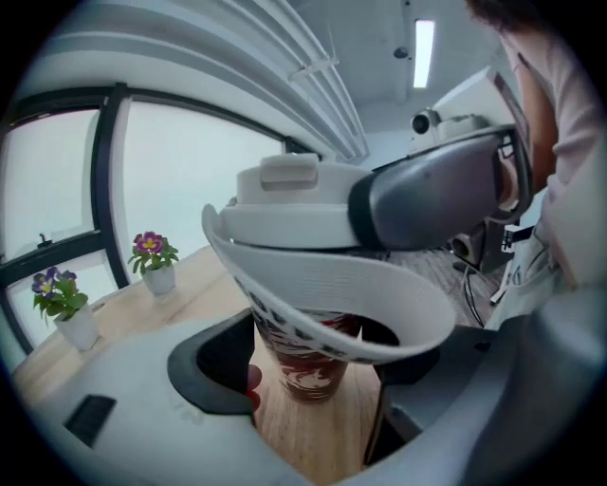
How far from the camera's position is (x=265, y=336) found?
8.8 centimetres

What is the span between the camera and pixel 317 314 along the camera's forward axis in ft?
0.217

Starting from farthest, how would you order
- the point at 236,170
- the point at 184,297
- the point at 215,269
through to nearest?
the point at 236,170 > the point at 215,269 > the point at 184,297

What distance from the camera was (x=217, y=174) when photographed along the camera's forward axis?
3.296 ft

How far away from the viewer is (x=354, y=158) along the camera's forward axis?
9.357 ft

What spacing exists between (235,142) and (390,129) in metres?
3.029

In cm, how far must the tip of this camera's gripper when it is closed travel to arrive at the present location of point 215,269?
43.9

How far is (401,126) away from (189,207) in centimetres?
373.3

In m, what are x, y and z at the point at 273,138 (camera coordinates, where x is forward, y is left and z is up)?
(1.430, 0.379, 1.194)

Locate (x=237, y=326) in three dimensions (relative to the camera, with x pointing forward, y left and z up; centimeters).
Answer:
(7.8, 4.4, -5.4)

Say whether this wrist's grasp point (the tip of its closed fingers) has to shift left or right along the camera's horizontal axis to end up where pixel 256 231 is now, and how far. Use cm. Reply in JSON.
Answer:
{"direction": "left", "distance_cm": 2.8}

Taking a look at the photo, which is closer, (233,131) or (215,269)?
(215,269)

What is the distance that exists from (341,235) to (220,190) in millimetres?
1308

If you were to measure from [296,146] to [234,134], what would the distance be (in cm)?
89.3

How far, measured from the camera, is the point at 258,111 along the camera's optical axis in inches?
38.56

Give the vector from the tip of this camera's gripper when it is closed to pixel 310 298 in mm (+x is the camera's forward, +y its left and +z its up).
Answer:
(-51, 6, 29)

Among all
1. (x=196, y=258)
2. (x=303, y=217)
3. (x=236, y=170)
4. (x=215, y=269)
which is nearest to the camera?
(x=303, y=217)

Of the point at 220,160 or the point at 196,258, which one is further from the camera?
the point at 220,160

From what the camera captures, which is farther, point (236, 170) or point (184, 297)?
point (236, 170)

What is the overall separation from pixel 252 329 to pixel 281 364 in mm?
39

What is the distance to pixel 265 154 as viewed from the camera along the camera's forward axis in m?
1.389

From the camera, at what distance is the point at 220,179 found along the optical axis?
1035 mm

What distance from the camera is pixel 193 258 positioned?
518mm

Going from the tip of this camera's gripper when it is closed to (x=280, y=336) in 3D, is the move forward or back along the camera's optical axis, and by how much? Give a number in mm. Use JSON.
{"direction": "back", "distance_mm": 31}

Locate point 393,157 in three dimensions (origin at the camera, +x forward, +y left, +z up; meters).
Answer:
(2.419, -1.774, 1.718)

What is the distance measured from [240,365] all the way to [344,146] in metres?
3.046

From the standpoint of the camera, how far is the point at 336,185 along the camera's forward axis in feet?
0.168
